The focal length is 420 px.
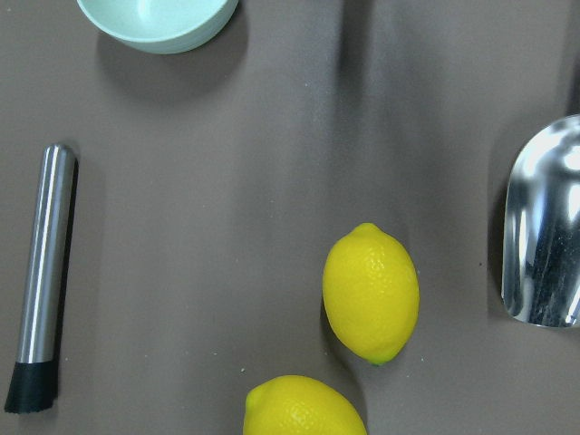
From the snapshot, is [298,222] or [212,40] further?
[212,40]

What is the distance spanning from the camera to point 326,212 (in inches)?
13.11

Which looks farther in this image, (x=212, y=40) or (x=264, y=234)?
(x=212, y=40)

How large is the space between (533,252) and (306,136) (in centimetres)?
19.1

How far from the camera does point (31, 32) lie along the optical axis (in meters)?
0.380

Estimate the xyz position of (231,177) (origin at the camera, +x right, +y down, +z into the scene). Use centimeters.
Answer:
(-4.9, -3.2, 34.4)

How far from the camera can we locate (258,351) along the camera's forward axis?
0.323m

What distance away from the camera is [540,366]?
11.96 inches

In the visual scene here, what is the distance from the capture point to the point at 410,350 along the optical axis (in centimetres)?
31.3

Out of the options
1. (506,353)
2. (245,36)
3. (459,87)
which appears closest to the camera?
(506,353)

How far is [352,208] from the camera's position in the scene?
33.2 centimetres

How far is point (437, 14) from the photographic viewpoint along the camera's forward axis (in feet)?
1.143

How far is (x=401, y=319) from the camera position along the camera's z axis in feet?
0.860

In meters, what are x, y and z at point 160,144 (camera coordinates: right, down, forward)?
(-0.110, -0.060, 0.353)

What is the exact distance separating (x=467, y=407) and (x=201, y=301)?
213 millimetres

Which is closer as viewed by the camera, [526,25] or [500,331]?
[500,331]

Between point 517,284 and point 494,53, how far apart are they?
18.5cm

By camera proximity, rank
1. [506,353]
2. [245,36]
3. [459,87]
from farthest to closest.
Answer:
[245,36] > [459,87] > [506,353]

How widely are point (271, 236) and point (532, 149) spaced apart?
0.658 ft

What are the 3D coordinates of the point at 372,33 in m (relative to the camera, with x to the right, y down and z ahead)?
(0.068, -0.153, 0.351)

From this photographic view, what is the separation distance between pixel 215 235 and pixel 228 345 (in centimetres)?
8.7

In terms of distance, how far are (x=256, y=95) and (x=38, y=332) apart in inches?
9.94

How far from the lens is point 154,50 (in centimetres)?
32.7
